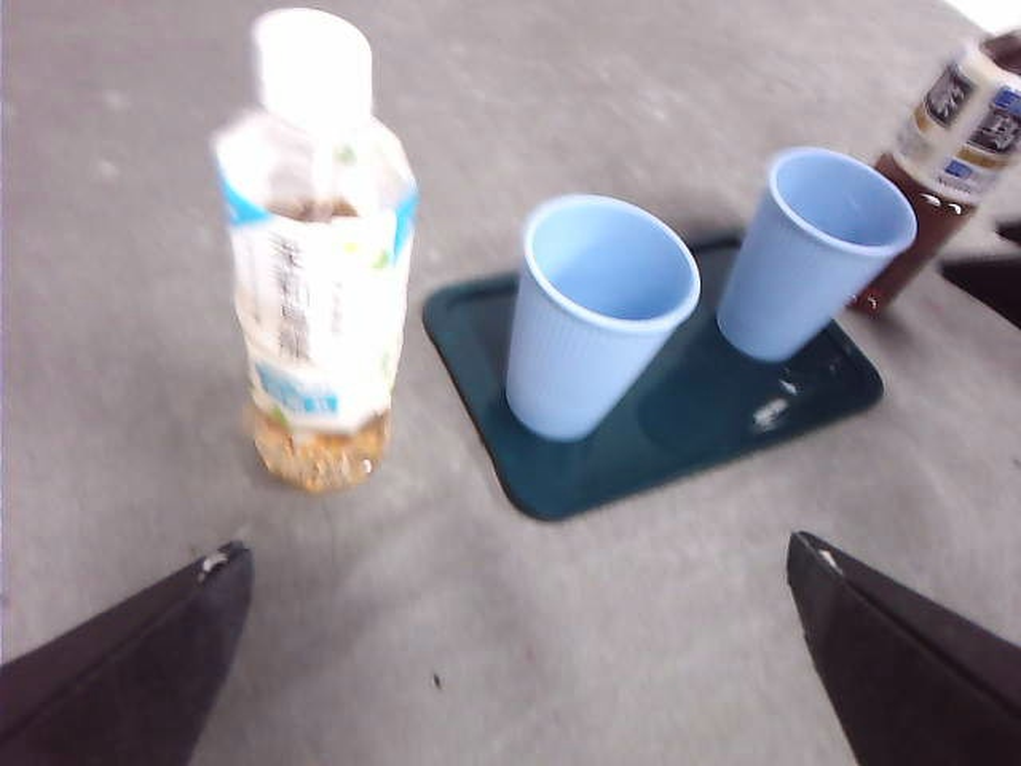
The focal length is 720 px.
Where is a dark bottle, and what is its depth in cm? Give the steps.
Location: (942, 152)
Endpoints: (896, 141), (982, 202)
Span in the image = √((982 - 896)² + (202 - 141)²) = 105 px
Real span ≈ 6.1 cm
Distance = focal length · real span / span in the image = 720 · 6.1 / 105 = 41.8 cm
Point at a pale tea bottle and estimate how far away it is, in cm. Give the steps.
Location: (316, 272)
Endpoints: (234, 259), (414, 234)
Span in the image = √((414 - 234)² + (259 - 234)²) = 182 px
Real span ≈ 6.1 cm
Distance = focal length · real span / span in the image = 720 · 6.1 / 182 = 24.1 cm
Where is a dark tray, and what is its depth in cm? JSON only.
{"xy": [686, 441], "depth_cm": 41.5}
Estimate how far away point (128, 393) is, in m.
0.36
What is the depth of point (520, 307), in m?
0.34
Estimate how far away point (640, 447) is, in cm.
40.5
